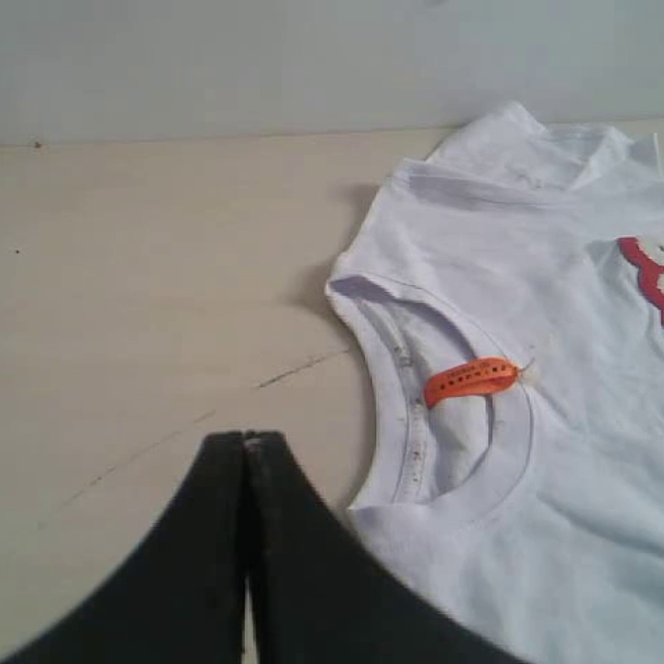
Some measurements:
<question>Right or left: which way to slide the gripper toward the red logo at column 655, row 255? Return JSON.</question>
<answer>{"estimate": "right"}</answer>
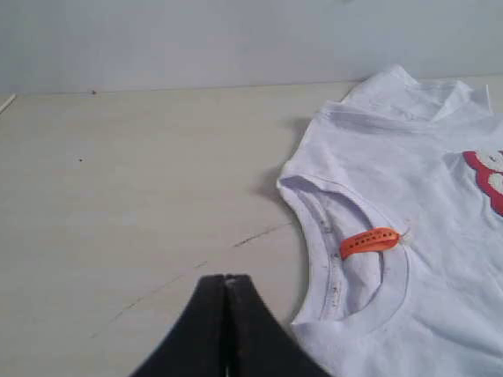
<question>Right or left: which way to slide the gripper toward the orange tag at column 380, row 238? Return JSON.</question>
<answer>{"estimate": "right"}</answer>
